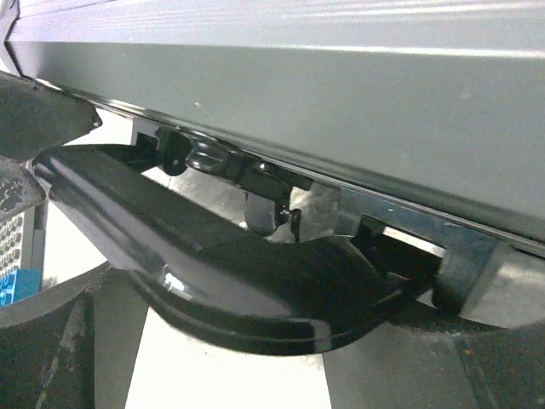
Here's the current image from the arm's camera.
How far to the side of the end effector does the glossy black plastic handle at column 264, row 297 lie, in cm? Use a full sentence. The TCP must translate sideways to align with the glossy black plastic handle at column 264, row 297, by 0.9 centimetres right.
how far away is the glossy black plastic handle at column 264, row 297 from the camera in this shot
I need it in cm. Use a full sentence. The distance between the lens and the glossy black plastic handle at column 264, row 297 is 6.6 centimetres.
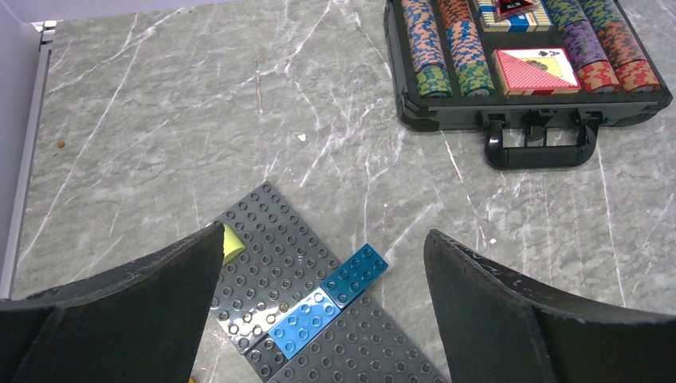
How far to the side of the end effector does the handle lie, in cm? Use a full sentence. The TCP must translate sideways to align with the handle, by 23.5 centimetres right.
how far away is the handle from the camera in this shot
I need it in cm. Use a full sentence. The distance between the lens and the handle is 41.1 centimetres.
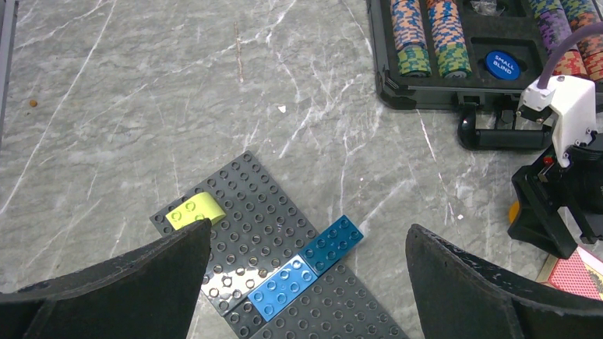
How far to the side of the end effector does the blue disc lie, in cm? Use a full sentence. The TCP must translate sideways to align with the blue disc, by 24.4 centimetres right.
how far away is the blue disc from the camera in this shot
I need it in cm. Use a full sentence. The distance between the lens and the blue disc is 44.3 centimetres.
